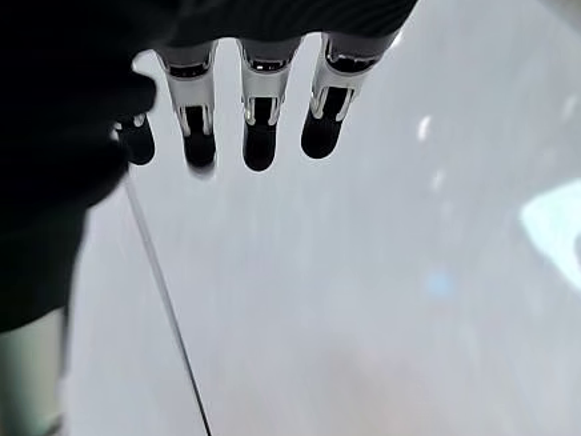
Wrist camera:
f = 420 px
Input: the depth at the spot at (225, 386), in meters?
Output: The spot at (225, 386) sits about 0.58 meters away.
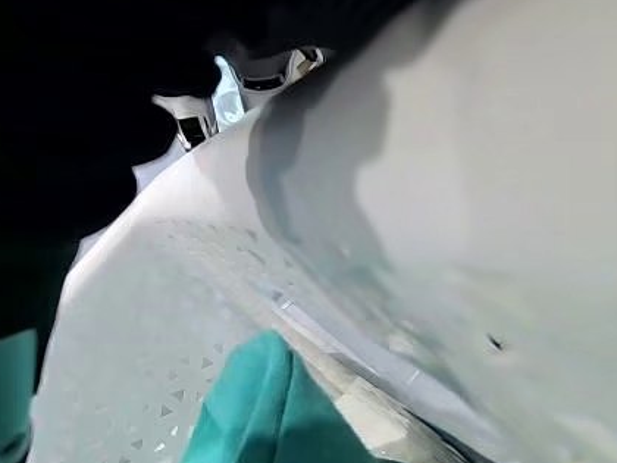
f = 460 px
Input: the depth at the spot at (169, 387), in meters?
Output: The spot at (169, 387) sits about 0.21 meters away.
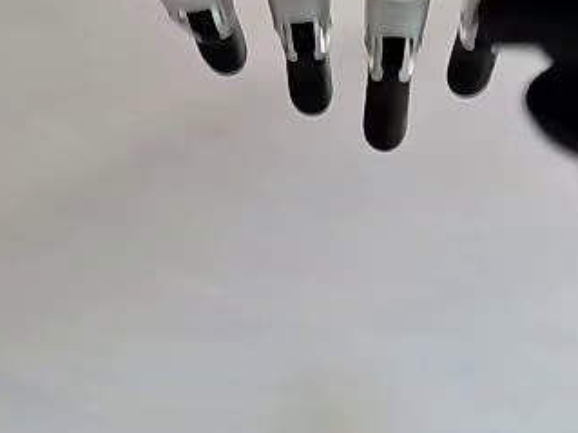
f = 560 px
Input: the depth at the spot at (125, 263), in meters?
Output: The spot at (125, 263) sits about 0.77 meters away.
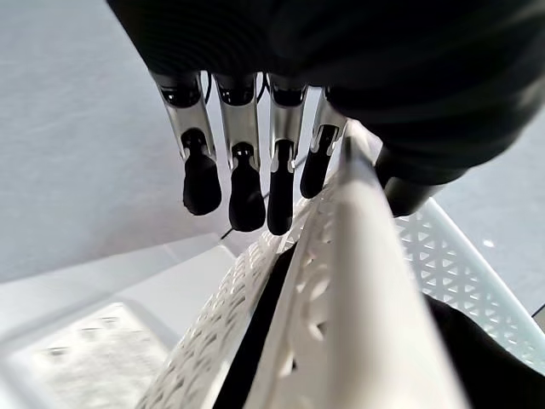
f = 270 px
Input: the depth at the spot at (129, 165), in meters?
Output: The spot at (129, 165) sits about 0.55 meters away.
